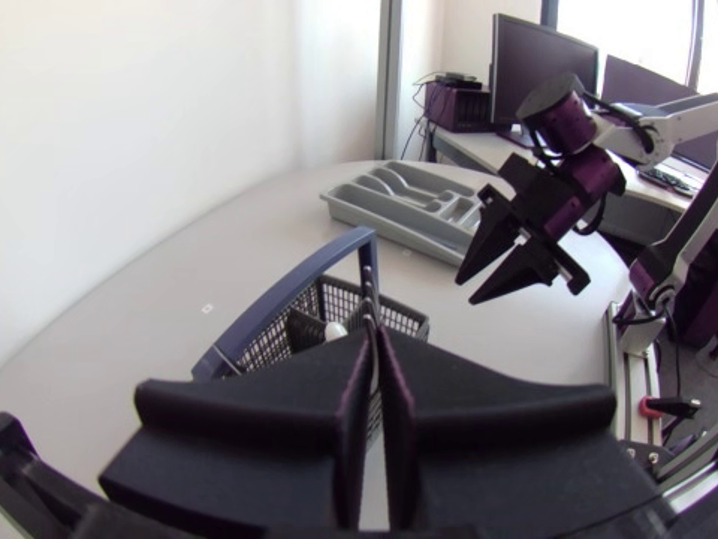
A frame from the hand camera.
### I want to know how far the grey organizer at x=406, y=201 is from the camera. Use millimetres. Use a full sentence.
The picture puts the grey organizer at x=406, y=201 at a depth of 758 mm.

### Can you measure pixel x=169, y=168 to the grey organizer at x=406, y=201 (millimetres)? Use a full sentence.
A straight line from pixel x=169, y=168 to the grey organizer at x=406, y=201 would be 548 mm long.

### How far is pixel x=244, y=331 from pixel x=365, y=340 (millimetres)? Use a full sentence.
The vector from pixel x=244, y=331 to pixel x=365, y=340 has a length of 147 mm.

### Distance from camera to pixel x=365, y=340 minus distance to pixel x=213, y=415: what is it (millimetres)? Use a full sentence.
From the viewpoint, pixel x=365, y=340 is farther than pixel x=213, y=415 by approximately 49 mm.

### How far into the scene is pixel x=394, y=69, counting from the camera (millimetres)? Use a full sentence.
Pixel x=394, y=69 lies at roughly 884 mm from the camera.

